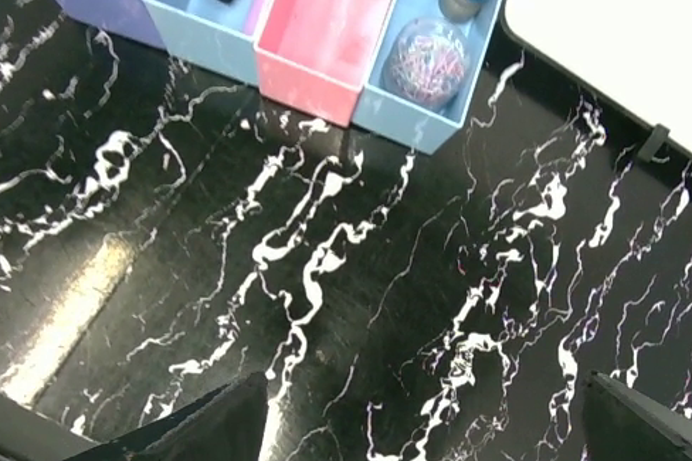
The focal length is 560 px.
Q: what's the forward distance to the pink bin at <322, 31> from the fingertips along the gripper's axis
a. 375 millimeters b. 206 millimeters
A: a
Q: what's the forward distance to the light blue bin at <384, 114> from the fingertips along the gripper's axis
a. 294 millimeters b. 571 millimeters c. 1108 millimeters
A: a
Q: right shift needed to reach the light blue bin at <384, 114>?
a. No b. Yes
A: a
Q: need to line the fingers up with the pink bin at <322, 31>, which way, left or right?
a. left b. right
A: a
